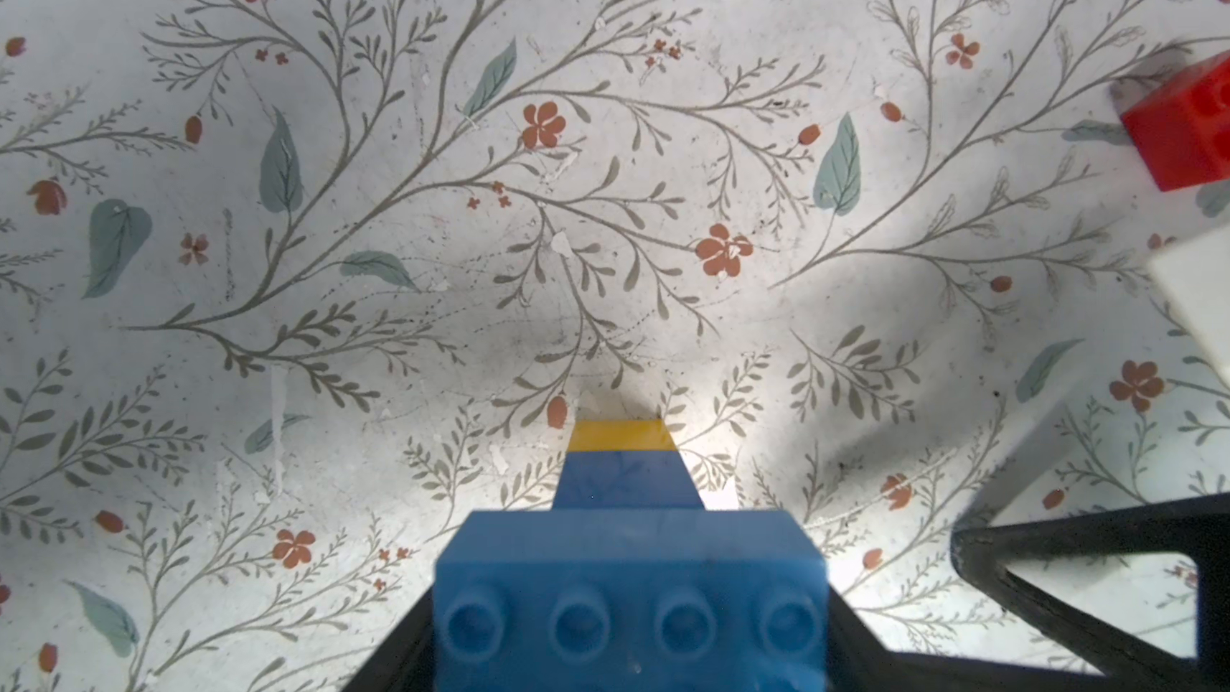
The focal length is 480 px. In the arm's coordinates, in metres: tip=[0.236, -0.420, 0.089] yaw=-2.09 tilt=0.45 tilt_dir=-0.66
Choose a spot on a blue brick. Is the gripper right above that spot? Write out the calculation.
Blue brick: pixel (634, 629)
Spot straight below the gripper: (626, 596)
Error right in the image ~ -0.001 m
Error up in the image ~ 0.011 m, ignoring height (the point only appears below the landing spot because of the viewpoint)
Image right, in the arm's axes = (cos(yaw), sin(yaw)) = (cos(-2.09), sin(-2.09)) = (-0.496, -0.868)
Image up, in the arm's axes = (-sin(yaw), cos(yaw)) = (0.868, -0.496)
Move = error right * image right + error up * image up = -0.001 * (-0.496, -0.868) + 0.011 * (0.868, -0.496) = (0.010, -0.005) m
New position = tip + move = (0.236, -0.420) + (0.010, -0.005) = (0.246, -0.425) m
Distance to move = sqrt(0.010**2 + (-0.005)**2) = 0.011 m
Lined up (within 0.02 m)? 0.011 < 0.02, so yes
